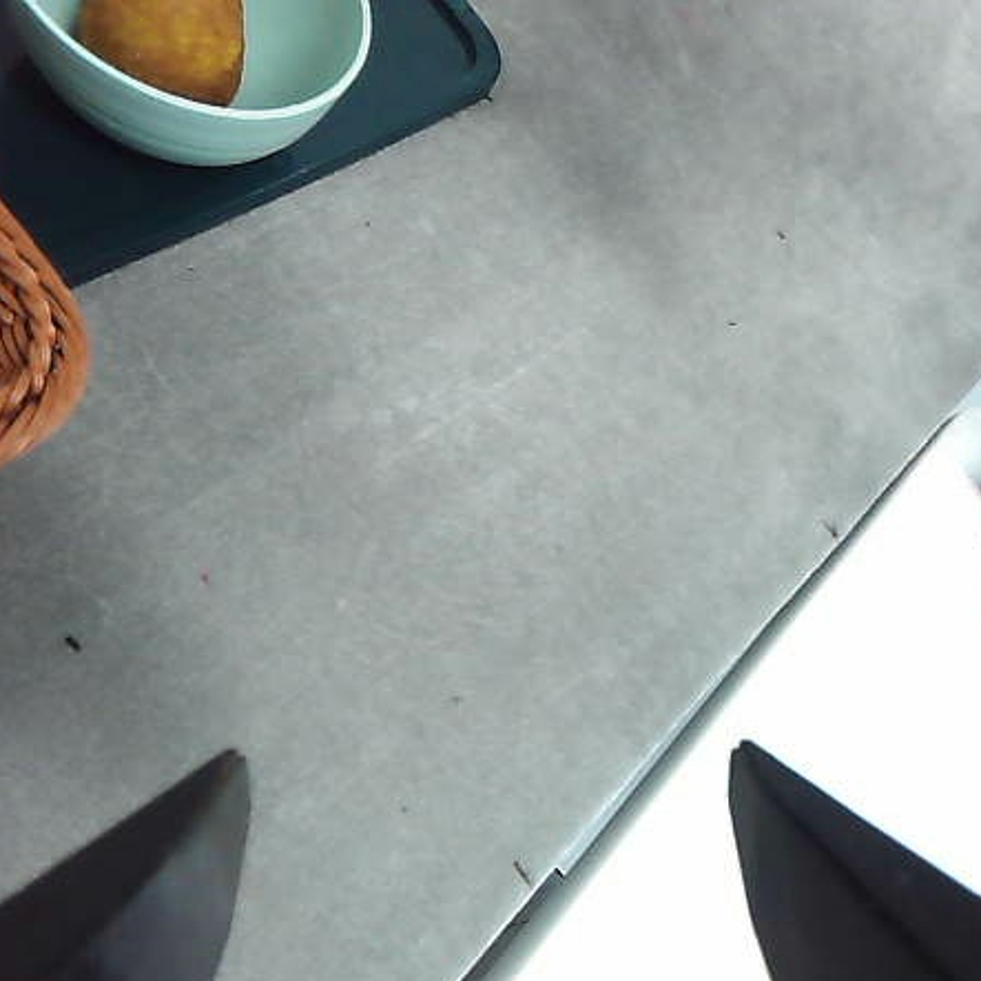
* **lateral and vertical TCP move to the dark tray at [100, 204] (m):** 0.13 left, then 0.06 up
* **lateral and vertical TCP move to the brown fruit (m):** 0.10 left, then 0.10 up
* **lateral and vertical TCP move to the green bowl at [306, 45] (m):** 0.07 left, then 0.11 up
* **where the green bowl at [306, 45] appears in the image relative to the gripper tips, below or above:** above
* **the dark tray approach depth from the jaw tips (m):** 0.26
